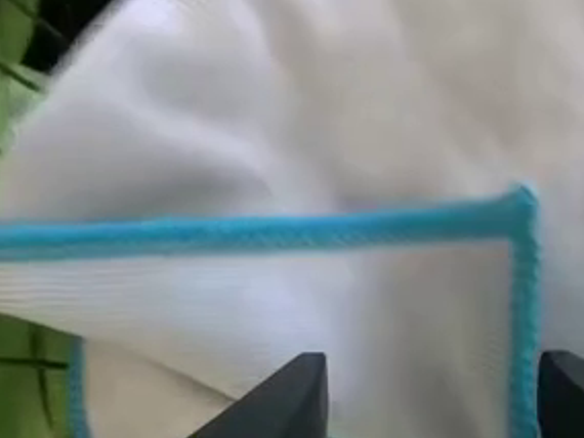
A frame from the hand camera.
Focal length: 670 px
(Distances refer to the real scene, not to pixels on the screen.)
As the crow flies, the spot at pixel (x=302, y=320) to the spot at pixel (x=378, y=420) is 2.3 centimetres.
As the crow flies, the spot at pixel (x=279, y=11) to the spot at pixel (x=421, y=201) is 4.6 centimetres.
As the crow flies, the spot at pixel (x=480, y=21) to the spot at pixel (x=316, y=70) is 3.2 centimetres.
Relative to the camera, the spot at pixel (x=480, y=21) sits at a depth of 12.3 centimetres.
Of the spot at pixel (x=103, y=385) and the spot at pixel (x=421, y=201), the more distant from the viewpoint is the spot at pixel (x=103, y=385).
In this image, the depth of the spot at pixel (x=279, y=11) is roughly 13.3 centimetres.
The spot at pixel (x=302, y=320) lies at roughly 12.1 centimetres from the camera.
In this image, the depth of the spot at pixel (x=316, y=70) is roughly 13.3 centimetres.
